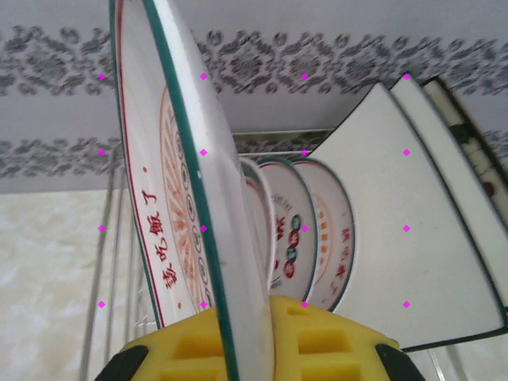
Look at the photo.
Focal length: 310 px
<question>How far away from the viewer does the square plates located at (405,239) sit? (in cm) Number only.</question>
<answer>24.6</answer>
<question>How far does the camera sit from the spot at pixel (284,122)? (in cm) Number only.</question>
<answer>37.3</answer>
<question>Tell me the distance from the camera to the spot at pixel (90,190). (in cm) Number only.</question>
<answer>44.0</answer>
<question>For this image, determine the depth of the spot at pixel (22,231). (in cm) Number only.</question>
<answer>40.1</answer>
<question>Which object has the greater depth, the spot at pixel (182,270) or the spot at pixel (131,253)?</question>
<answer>spot at pixel (131,253)</answer>
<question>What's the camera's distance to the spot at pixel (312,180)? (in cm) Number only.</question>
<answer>31.8</answer>
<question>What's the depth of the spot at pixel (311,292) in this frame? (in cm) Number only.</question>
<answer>25.5</answer>
